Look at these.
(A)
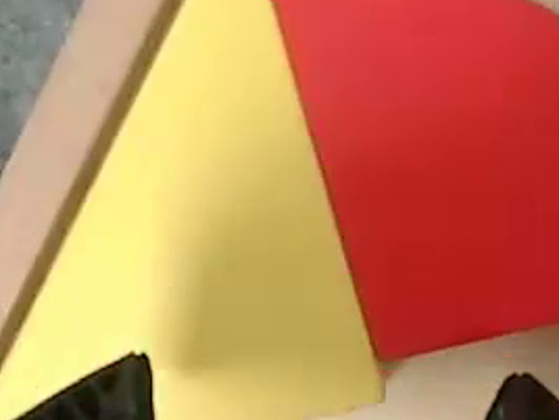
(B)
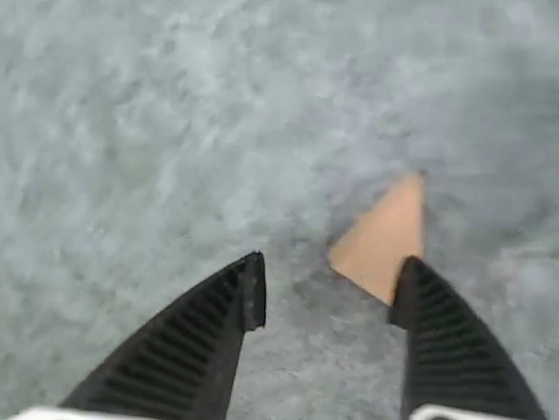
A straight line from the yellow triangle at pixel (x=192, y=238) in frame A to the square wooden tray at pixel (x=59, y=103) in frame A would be 27 mm long.
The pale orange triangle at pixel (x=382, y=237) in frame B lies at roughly 138 mm from the camera.
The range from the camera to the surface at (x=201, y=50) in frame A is 130 mm.
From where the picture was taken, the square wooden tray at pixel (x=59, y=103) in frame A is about 133 mm away.
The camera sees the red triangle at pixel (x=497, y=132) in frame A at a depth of 121 mm.
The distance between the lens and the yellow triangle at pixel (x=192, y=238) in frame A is 134 mm.
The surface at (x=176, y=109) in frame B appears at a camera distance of 124 mm.
